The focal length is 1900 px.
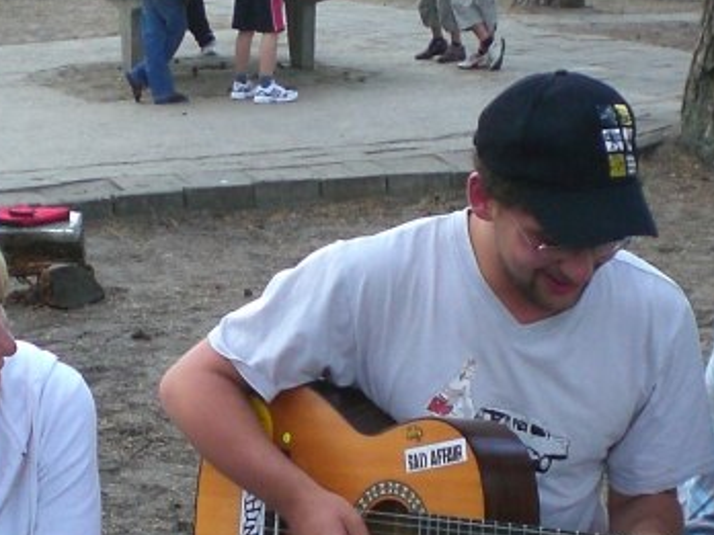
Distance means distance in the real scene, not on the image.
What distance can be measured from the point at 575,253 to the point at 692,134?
7670 millimetres

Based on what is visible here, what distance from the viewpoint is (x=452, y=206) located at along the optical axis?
9584 mm

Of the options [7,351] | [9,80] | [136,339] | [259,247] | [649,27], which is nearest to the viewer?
[7,351]

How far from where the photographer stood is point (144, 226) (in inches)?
354

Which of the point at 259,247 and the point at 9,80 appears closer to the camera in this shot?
the point at 259,247

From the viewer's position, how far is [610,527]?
2.90m

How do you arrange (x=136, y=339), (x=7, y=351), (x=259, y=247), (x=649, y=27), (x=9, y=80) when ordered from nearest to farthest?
(x=7, y=351) < (x=136, y=339) < (x=259, y=247) < (x=9, y=80) < (x=649, y=27)

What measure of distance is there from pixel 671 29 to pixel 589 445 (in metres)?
16.2

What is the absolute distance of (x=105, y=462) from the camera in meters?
5.53

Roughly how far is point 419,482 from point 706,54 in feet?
25.2

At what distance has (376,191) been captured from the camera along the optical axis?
9.56m

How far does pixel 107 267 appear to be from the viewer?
8165 millimetres

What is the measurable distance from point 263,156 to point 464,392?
298 inches

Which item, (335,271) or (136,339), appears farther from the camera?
(136,339)

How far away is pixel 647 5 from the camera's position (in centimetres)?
2220

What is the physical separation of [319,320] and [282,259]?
538cm

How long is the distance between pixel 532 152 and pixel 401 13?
18.9m

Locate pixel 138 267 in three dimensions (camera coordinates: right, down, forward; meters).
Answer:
(-0.93, 0.00, 8.17)

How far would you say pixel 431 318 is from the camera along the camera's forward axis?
2889mm

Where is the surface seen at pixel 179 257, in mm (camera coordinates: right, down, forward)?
(-777, -44, 8379)

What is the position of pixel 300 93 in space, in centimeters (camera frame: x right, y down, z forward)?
(-40, -125, 1369)

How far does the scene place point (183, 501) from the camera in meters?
5.20

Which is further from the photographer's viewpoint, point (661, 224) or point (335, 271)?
point (661, 224)
